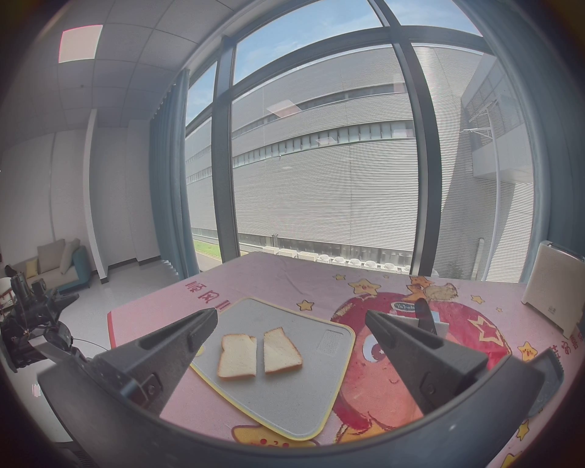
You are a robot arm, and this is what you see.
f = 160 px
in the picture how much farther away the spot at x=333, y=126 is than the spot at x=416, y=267 13.4 cm
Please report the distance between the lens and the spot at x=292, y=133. 94.2 cm
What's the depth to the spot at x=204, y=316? 8.2 cm
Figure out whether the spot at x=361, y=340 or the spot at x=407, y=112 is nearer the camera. The spot at x=361, y=340
